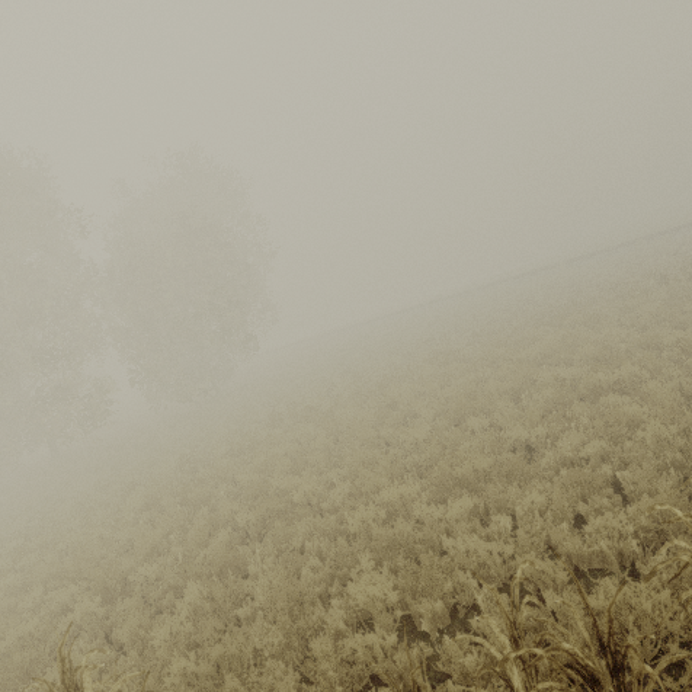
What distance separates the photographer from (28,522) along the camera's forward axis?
14.4 metres

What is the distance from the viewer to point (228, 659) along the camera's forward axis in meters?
5.07

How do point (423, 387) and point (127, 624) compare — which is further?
point (423, 387)

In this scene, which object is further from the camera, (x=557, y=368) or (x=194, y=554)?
(x=557, y=368)

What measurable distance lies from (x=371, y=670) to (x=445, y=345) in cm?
1717

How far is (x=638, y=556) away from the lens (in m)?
5.36

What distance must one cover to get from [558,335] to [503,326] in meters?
4.68

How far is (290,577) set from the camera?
6100mm

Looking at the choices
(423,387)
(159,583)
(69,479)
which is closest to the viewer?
(159,583)

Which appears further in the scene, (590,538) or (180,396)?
(180,396)

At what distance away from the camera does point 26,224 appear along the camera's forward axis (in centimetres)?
2236

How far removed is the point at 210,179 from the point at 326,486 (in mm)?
29903

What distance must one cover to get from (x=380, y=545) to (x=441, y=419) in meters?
5.26

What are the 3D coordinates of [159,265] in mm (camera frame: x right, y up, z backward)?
(-10304, 4386, -24776)

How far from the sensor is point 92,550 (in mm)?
9370

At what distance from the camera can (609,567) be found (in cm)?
545

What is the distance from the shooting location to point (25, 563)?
33.5ft

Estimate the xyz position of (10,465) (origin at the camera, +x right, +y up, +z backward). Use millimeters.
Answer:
(-17819, -6395, -22794)

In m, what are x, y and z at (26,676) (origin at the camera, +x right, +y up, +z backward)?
(-4.45, -4.62, -5.89)

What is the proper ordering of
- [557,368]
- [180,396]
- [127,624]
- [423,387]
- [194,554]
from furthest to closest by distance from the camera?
[180,396] → [423,387] → [557,368] → [194,554] → [127,624]
